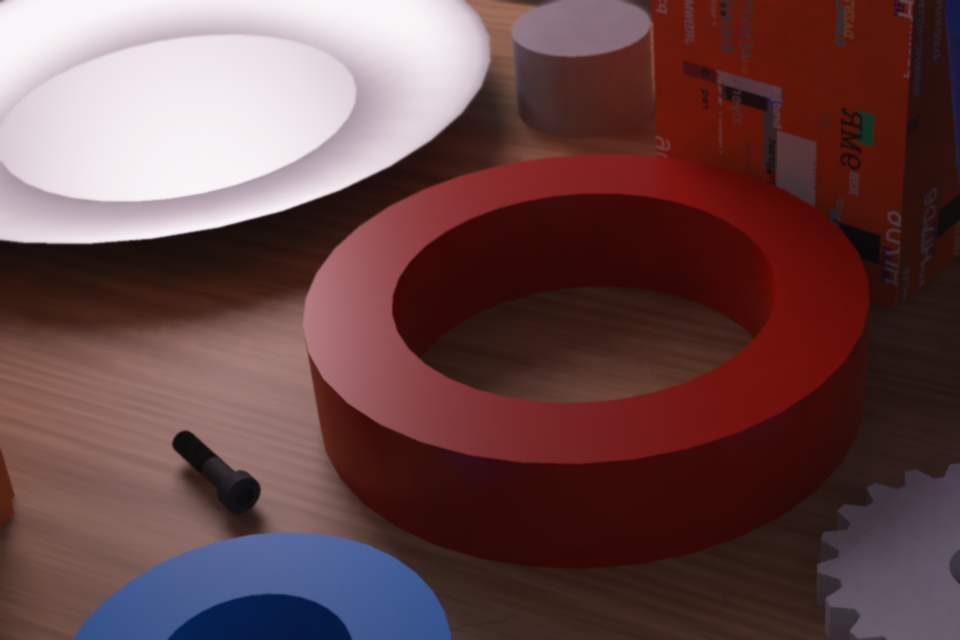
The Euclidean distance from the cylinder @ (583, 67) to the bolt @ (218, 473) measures 159 mm.
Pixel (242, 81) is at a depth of 486 mm.
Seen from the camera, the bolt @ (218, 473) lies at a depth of 335 mm.
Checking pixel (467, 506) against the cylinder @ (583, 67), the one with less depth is pixel (467, 506).
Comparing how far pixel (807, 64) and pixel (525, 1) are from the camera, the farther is pixel (525, 1).
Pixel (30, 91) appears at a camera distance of 492 mm.
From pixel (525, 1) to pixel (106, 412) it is 2106 mm.
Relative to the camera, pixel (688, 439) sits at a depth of 302 mm.
